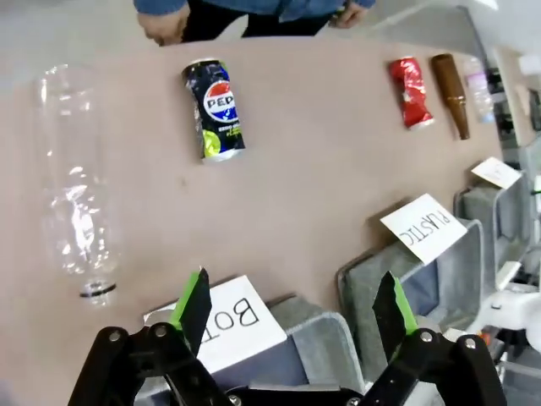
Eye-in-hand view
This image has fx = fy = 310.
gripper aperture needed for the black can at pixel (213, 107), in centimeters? 4.5 cm.
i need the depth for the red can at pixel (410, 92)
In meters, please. 0.471 m.
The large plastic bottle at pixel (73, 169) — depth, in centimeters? 28.7 cm.
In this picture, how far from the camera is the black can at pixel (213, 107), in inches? 12.3 in.
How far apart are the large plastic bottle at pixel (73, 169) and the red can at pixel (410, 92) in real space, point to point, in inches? 20.5 in.
